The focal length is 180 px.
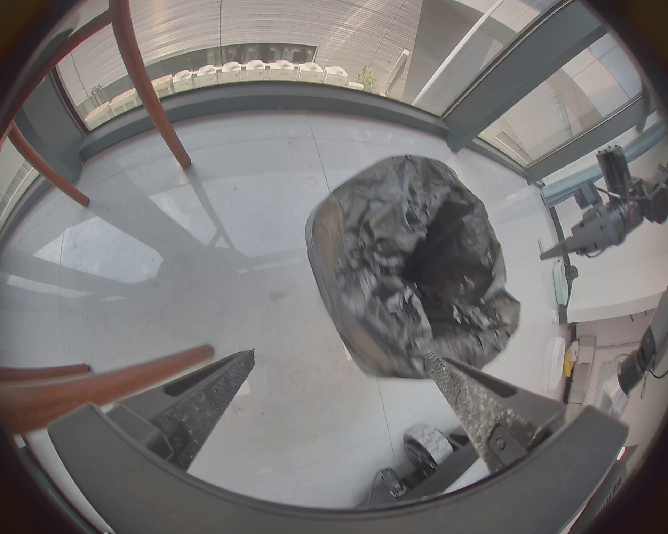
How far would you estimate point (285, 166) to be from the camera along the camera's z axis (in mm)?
381

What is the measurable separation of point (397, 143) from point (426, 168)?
495 millimetres

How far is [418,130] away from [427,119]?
60 mm

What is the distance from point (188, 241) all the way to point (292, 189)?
0.242 meters

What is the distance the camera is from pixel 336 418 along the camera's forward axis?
305 mm

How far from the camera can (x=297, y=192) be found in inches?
14.84

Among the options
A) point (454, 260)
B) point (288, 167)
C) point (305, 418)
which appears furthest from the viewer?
point (288, 167)

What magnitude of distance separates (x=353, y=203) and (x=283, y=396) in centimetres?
34.9

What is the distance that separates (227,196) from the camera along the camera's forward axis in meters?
0.330

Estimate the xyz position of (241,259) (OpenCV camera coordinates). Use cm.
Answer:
(-17.3, -1.4, 31.7)

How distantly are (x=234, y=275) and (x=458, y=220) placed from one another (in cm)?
37.0

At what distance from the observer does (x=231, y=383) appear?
0.069m

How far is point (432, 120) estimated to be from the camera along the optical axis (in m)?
0.560

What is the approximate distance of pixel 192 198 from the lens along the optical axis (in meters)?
0.306

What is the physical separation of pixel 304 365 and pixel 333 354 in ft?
0.195

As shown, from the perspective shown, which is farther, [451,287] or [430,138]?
[430,138]

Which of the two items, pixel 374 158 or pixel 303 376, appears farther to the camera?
pixel 374 158

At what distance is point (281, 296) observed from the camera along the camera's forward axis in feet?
1.071

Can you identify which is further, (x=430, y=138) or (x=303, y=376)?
(x=430, y=138)

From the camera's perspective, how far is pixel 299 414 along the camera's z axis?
288mm

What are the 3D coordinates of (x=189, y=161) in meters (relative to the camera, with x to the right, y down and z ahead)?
(-0.329, -0.240, 0.304)

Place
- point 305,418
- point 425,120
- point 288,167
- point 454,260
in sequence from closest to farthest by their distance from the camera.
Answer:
point 454,260
point 305,418
point 288,167
point 425,120

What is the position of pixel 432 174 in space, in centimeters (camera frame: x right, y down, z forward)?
(10.3, -9.7, 16.3)
